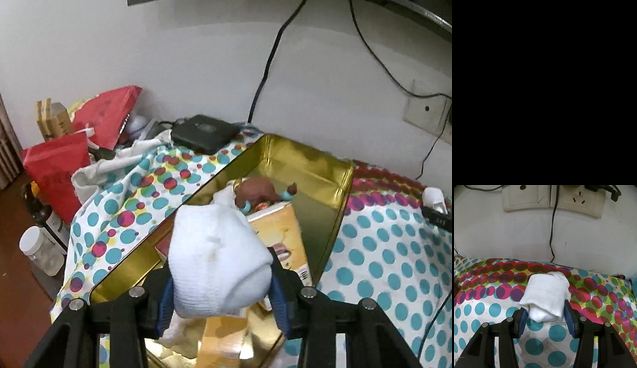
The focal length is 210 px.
### Which is nearer to us in this shot, point (282,238) or the brown toy located at (256,191)?
(1) the brown toy located at (256,191)
(2) point (282,238)
2

### 130 mm — is the yellow box located at (278,229) closer than that to the camera?
(1) Yes
(2) No
2

### Of the white rolled sock located at (215,260) and point (287,320), which is a longer way from the camera?
(1) point (287,320)
(2) the white rolled sock located at (215,260)
2

### Along the viewing direction, how far away is the open gold tin located at (308,160)?
(1) 310 mm
(2) 191 mm
1

### Distance from the open gold tin located at (308,160) to point (287,320)?
(1) 284 mm
(2) 55 mm
(3) 165 mm
(4) 95 mm
1

### Which is the closer of the two, point (237,357) or point (119,109)?
(1) point (119,109)
(2) point (237,357)
2

### Camera distance of point (189,122)?
(1) 99 mm
(2) 48 mm
(3) 205 mm
(4) 421 mm
4

